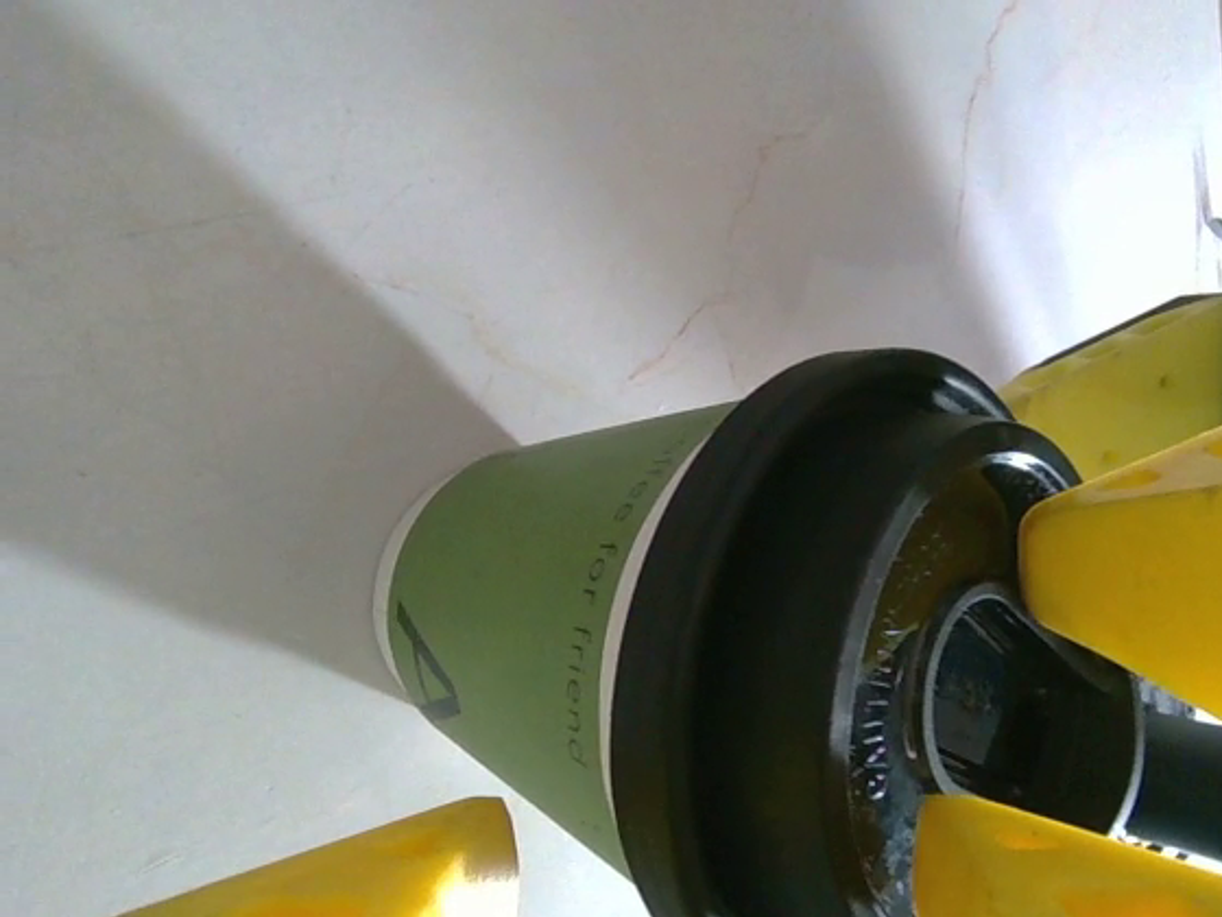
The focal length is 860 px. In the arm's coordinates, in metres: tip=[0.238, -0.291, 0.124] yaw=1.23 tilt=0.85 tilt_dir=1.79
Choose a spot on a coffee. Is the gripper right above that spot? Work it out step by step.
Coffee: pixel (546, 632)
Spot straight below the gripper: (713, 842)
Error right in the picture ≈ -0.001 m
Error up in the picture ≈ 0.020 m
Picture right, in the arm's axes = (cos(yaw), sin(yaw)) = (cos(1.23), sin(1.23)) = (0.334, 0.942)
Picture up, in the arm's axes = (-sin(yaw), cos(yaw)) = (-0.942, 0.334)
Move = error right * picture right + error up * picture up = -0.001 * (0.334, 0.942) + 0.020 * (-0.942, 0.334) = (-0.019, 0.006) m
Goal = tip + move = (0.238, -0.291) + (-0.019, 0.006) = (0.219, -0.285) m
Distance to move = sqrt((-0.019)^2 + 0.006^2) = 0.01992 m
Lined up (within 0.02 m)? 0.01992 < 0.02, so yes
